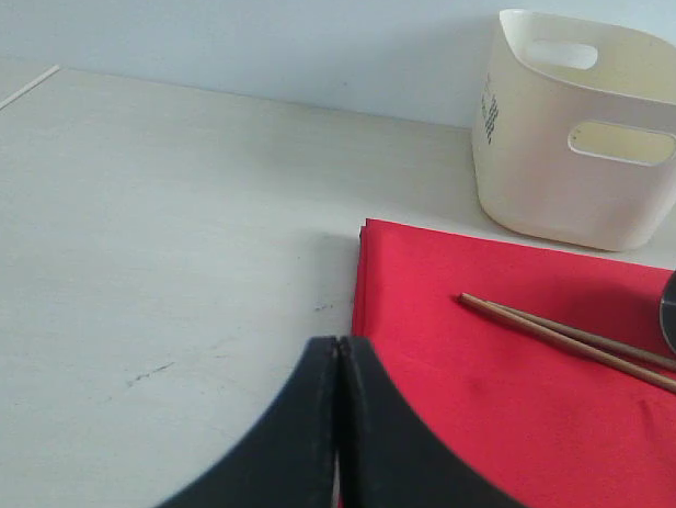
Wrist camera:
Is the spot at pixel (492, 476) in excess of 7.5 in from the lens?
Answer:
Yes.
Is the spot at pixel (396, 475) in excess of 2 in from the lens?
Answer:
Yes.
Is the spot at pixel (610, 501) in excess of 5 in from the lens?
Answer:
Yes.
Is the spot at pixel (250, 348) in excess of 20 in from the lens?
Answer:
No.
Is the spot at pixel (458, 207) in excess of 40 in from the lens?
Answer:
No.
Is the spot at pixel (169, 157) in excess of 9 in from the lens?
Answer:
Yes.
